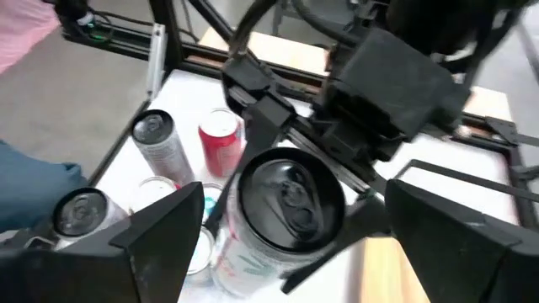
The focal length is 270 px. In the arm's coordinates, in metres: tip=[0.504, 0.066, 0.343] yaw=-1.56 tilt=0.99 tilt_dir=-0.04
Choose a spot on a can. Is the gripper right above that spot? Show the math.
Can: at (285, 206)
Spot straight below the gripper: (287, 212)
Error right in the image: about -0.001 m
Error up in the image: about 0.003 m
Image right, in the arm's axes = (cos(yaw), sin(yaw)) = (cos(-1.56), sin(-1.56)) = (0.011, -1.000)
Image up, in the arm's axes = (-sin(yaw), cos(yaw)) = (1.000, 0.011)
Move = error right * image right + error up * image up = -0.001 * (0.011, -1.000) + 0.003 * (1.000, 0.011) = (0.003, 0.001) m
Goal = tip + move = (0.504, 0.066) + (0.003, 0.001) = (0.507, 0.067) m
Distance to move = sqrt(0.003^2 + 0.001^2) = 0.003 m
Lined up (within 0.02 m)? 0.003 < 0.02, so yes
